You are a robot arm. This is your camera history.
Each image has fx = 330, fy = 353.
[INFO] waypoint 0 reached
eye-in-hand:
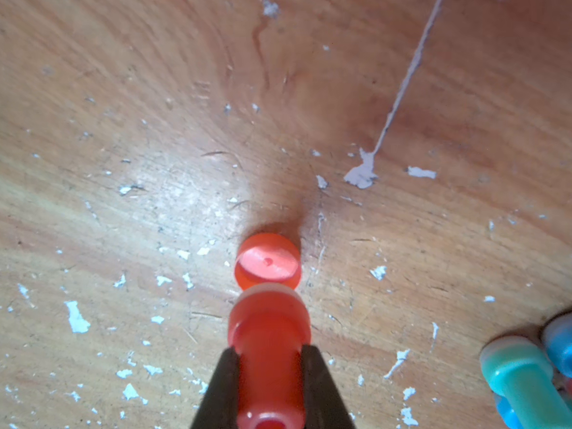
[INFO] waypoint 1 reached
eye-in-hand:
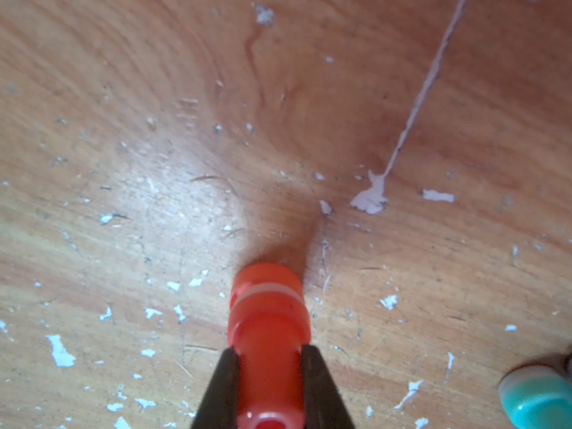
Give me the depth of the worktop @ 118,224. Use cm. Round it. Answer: 11
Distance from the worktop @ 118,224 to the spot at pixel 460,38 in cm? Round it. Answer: 11
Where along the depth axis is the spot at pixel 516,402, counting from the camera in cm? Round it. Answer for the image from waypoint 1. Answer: 14
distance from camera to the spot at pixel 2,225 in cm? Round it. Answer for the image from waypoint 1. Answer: 10
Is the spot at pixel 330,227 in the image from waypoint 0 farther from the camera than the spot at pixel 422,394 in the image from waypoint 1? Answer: Nope
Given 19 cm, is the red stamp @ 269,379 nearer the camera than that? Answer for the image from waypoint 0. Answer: Yep
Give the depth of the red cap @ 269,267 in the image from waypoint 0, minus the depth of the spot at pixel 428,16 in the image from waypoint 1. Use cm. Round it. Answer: 5
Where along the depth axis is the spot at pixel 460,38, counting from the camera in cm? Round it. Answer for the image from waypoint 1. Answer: 8
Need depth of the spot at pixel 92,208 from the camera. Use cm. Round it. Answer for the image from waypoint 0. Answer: 12
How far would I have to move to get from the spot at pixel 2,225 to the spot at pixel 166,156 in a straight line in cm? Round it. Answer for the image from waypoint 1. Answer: 6
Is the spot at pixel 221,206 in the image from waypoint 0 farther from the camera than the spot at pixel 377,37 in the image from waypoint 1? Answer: Yep
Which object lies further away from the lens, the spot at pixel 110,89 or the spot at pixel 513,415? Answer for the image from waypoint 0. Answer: spot at pixel 513,415
